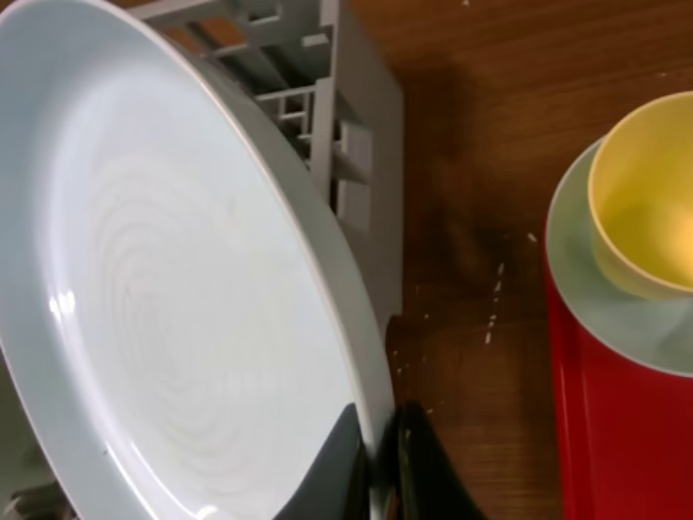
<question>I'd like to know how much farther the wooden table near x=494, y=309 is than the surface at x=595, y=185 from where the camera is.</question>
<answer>8.2 cm.</answer>
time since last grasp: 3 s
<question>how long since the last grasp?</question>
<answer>3 s</answer>
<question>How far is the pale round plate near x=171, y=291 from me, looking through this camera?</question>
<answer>15.6 cm.</answer>
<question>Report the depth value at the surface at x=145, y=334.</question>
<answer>17.2 cm.</answer>
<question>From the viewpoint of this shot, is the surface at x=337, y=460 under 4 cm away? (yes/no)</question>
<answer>No.</answer>
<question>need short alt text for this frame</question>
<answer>Gripper holding a dish over a table</answer>
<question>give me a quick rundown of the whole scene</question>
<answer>A dark gripper has hold of the rim of a big white dish, next to a grey plastic rack on a brown wooden surface. On the right, a yellow cup sits on a pale green plate on a red tray. A few small white bits are scattered on the wood between them.</answer>
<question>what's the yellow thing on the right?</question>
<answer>a yellow cup or bowl</answer>
